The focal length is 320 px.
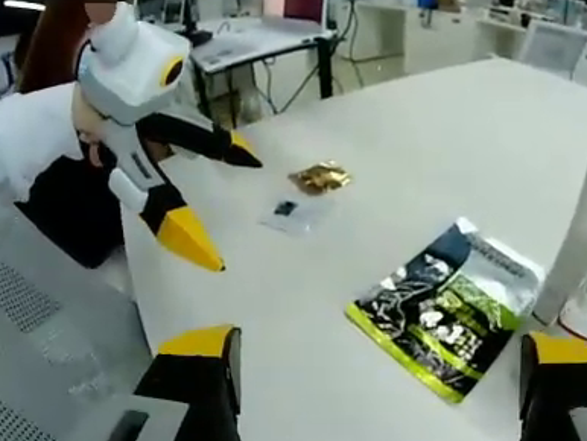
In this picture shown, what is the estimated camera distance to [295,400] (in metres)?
0.206

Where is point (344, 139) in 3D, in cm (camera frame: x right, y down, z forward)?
(7.6, -12.4, 47.8)

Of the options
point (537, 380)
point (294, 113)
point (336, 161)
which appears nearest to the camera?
point (537, 380)

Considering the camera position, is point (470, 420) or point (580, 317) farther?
point (470, 420)

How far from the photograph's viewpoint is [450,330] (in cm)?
21.7

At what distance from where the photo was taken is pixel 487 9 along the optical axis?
202.5 cm

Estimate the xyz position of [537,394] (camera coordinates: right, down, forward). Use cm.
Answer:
(6.0, 5.0, 5.9)

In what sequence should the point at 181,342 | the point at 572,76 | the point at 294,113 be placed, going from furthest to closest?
the point at 572,76
the point at 294,113
the point at 181,342

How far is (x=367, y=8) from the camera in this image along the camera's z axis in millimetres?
3024

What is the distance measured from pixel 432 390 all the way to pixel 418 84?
0.655 m

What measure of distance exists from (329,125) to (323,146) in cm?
7.6

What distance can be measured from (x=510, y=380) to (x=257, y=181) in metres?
0.361

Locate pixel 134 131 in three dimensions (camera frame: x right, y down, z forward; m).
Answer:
(-0.124, -0.061, 0.217)

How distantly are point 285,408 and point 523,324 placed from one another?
19.3cm

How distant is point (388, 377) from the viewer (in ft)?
0.674

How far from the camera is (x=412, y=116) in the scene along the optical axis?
0.516 meters

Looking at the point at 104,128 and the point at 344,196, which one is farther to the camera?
the point at 344,196

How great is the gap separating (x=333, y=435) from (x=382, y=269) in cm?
15.4

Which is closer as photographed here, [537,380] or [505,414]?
[537,380]

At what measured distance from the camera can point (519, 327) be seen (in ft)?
0.652

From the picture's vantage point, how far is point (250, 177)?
43.6 cm

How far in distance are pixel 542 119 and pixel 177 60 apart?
62.4 centimetres

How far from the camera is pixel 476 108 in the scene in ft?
1.702
